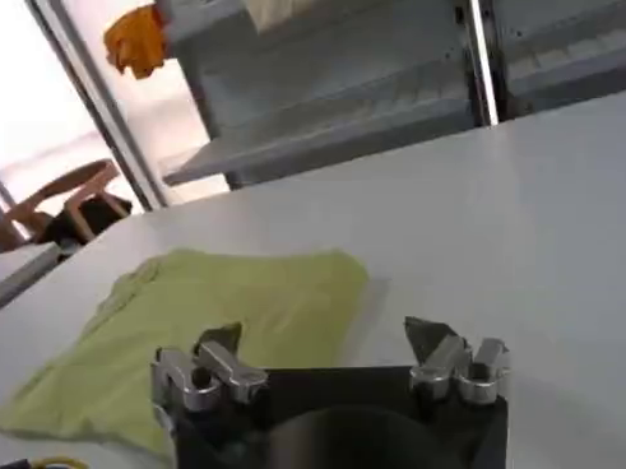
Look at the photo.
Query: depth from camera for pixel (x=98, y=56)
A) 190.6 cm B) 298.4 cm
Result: A
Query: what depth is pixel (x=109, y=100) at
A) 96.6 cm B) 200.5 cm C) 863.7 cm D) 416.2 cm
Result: B
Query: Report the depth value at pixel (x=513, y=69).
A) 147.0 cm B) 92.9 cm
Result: B
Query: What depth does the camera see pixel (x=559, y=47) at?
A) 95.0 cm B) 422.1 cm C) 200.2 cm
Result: A
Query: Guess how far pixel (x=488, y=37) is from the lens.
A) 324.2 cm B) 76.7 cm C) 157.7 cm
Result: B
